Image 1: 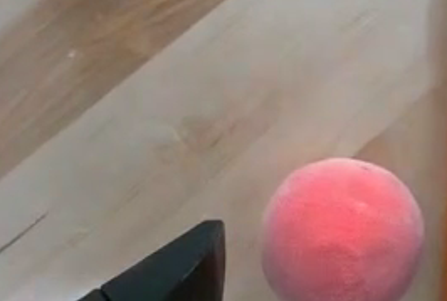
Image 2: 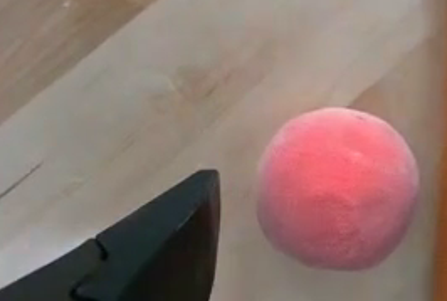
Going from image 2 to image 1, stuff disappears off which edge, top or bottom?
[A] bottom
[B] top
A
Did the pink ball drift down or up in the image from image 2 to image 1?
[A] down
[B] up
A
